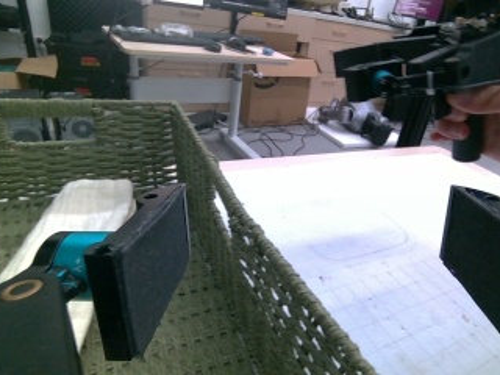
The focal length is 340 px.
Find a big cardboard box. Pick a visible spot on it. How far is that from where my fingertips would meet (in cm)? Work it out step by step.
Where the fingertips would meet: at (311, 210), depth: about 11.4 cm
Big cardboard box: at (274, 94), depth: about 259.7 cm
Forward = object depth - fingertip depth = 259.7 - 11.4 = 248.3 cm
Right of the fingertips: about -7.8 cm
Down from the fingertips: about -72.0 cm
Straight-line distance = sqrt(forward^2 + right^2 + down^2) = sqrt(248.3^2 + (-7.8)^2 + (-72.0)^2) = 258.6 cm
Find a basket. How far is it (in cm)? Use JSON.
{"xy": [247, 324], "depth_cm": 25.4}
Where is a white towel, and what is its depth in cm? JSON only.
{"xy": [92, 207], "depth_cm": 35.2}
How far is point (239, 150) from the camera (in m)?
2.090
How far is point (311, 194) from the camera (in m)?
0.505
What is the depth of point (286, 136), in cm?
258.8
